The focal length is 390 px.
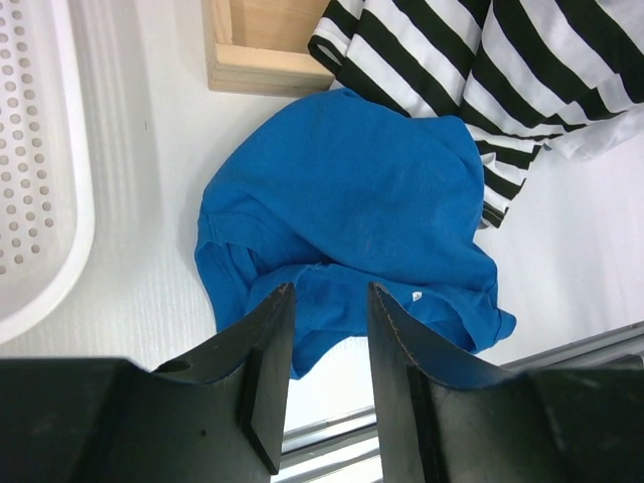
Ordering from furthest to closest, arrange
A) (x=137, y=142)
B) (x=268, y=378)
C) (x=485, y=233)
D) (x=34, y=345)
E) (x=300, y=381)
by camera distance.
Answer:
1. (x=485, y=233)
2. (x=300, y=381)
3. (x=137, y=142)
4. (x=34, y=345)
5. (x=268, y=378)

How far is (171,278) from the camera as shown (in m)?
0.320

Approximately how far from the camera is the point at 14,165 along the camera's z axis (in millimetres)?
280

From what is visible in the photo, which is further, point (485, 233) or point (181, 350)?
point (485, 233)

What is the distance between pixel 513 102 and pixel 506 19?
68mm

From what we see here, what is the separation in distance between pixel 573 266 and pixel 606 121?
191mm

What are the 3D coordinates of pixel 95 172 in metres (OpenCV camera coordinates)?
(-0.181, -0.054, 0.304)

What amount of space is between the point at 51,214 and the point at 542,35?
0.392 metres

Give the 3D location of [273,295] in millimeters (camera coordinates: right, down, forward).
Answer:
(-18, 18, 130)

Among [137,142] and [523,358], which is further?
[523,358]

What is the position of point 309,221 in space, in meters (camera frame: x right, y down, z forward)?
(-0.015, -0.017, 0.323)

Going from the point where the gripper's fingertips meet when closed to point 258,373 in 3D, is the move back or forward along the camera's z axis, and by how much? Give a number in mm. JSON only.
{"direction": "back", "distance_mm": 74}

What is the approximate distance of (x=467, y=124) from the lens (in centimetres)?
37.9

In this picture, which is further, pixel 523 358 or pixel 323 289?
pixel 523 358

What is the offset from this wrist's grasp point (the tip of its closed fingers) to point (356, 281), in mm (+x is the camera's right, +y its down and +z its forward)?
(25, 15, 197)

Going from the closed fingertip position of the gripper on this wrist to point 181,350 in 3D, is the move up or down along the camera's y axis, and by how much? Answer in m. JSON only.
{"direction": "down", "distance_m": 0.069}

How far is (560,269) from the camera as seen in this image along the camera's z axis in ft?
1.636

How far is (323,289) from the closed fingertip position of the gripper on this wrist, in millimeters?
198

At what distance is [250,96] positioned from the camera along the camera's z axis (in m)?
0.357

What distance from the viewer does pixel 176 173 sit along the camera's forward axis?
32.7cm

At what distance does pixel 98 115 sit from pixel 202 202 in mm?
108

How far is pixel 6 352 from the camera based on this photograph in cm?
27.3

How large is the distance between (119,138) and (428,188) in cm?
26.0

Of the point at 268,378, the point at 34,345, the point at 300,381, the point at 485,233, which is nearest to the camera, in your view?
the point at 268,378

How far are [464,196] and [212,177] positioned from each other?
0.749 feet

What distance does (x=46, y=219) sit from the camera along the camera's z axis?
285 mm

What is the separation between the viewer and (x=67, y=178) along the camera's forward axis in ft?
0.958
